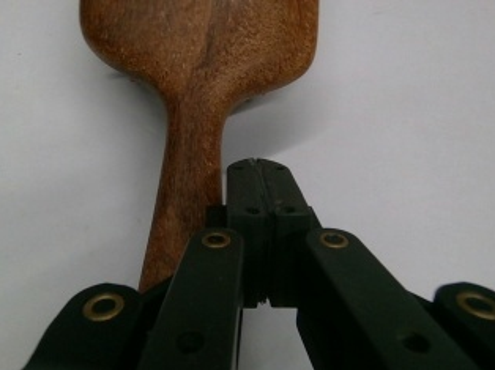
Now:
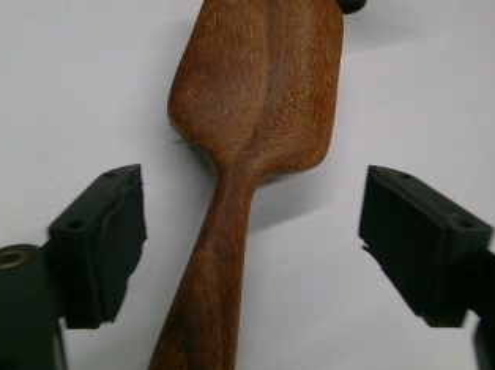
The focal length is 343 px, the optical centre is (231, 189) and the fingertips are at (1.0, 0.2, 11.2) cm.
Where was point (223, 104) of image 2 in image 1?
[156, 5]
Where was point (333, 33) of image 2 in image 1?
out of view
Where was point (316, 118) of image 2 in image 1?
[293, 5]
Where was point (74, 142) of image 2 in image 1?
out of view
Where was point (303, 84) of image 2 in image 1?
out of view
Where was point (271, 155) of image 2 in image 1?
[238, 69]
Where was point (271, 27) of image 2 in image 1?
out of view
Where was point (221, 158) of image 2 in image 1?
[168, 86]
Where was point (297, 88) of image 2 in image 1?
out of view
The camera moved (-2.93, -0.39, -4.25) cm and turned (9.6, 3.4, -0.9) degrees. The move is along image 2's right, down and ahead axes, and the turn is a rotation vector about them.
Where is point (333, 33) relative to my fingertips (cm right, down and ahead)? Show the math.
Same point in image 1: out of view, so can't triangulate
Estimated depth ≈ 19.2 cm
Right of the camera = (x − centre x) × depth / focal length = (333 − 231) × 19.2 / 343 = 5.7 cm
Down from the camera = (y − centre y) × depth / focal length = (33 − 189) × 19.2 / 343 = -8.7 cm
Offset = (right, down, depth) − fingertips = (5.7, -8.7, 19.2) − (1.0, 0.2, 11.2) = (4.7, -8.9, 8.0) cm
Between the fingers? no
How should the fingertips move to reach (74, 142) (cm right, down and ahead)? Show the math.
Same point in image 1: out of view, so can't triangulate
Estimated depth ≈ 17.5 cm
Right of the camera = (x − centre x) × depth / focal length = (74 − 231) × 17.5 / 343 = -8.0 cm
Down from the camera = (y − centre y) × depth / focal length = (142 − 189) × 17.5 / 343 = -2.4 cm
Offset = (right, down, depth) − fingertips = (-8.0, -2.4, 17.5) − (1.0, 0.2, 11.2) = (-9.0, -2.6, 6.3) cm
Between the fingers? no
